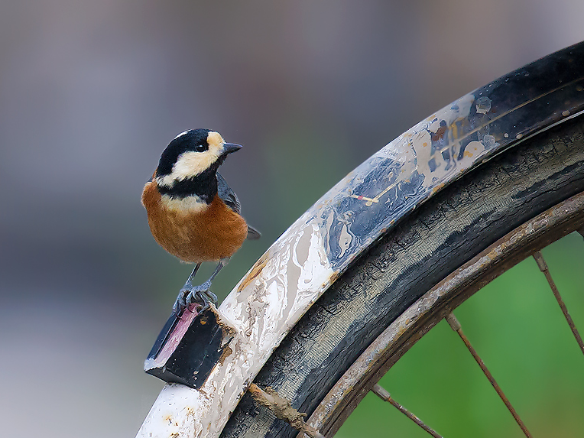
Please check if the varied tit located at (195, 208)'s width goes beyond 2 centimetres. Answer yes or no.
Yes.
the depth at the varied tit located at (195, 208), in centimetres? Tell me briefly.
The depth of the varied tit located at (195, 208) is 49.4 centimetres.
